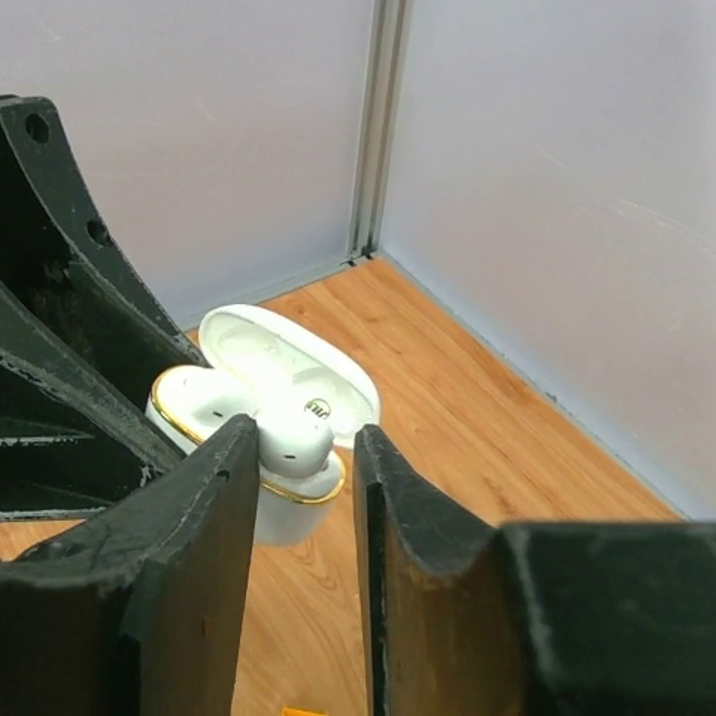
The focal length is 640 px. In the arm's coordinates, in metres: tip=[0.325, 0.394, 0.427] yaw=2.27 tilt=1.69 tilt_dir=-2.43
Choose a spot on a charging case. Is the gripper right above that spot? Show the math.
Charging case: pixel (276, 364)
Spot straight below the gripper: (303, 437)
Offset right in the picture ≈ -0.008 m
Offset up in the picture ≈ 0.023 m
Picture right, in the arm's axes = (cos(yaw), sin(yaw)) = (cos(2.27), sin(2.27)) = (-0.644, 0.765)
Picture up, in the arm's axes = (-sin(yaw), cos(yaw)) = (-0.765, -0.644)
Move = offset right × picture right + offset up × picture up = -0.008 × (-0.644, 0.765) + 0.023 × (-0.765, -0.644) = (-0.012, -0.021) m
New position = tip + move = (0.325, 0.394) + (-0.012, -0.021) = (0.313, 0.373) m
Length of the move = √((-0.012)² + (-0.021)²) = 0.024 m
Lined up (within 0.02 m)? 0.024 ≥ 0.02, so no
